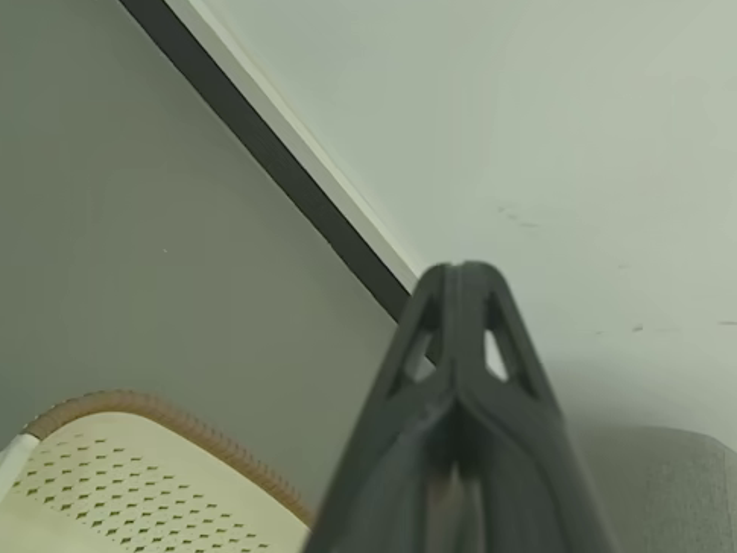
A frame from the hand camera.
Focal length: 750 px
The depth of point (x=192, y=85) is 0.728 m.
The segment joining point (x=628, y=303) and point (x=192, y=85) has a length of 0.498 m.
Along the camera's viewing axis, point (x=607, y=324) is 0.785 m out.
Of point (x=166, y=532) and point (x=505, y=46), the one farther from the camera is point (x=505, y=46).
